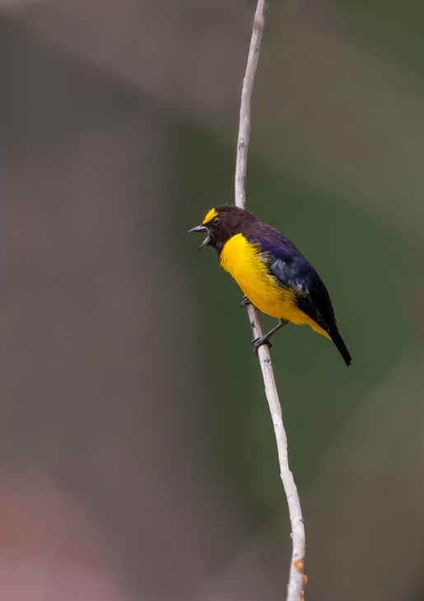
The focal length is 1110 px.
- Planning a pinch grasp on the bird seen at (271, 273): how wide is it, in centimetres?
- 3.7 centimetres
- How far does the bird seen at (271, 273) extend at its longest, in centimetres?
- 10.0 centimetres
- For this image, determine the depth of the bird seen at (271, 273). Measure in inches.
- 20.8 inches
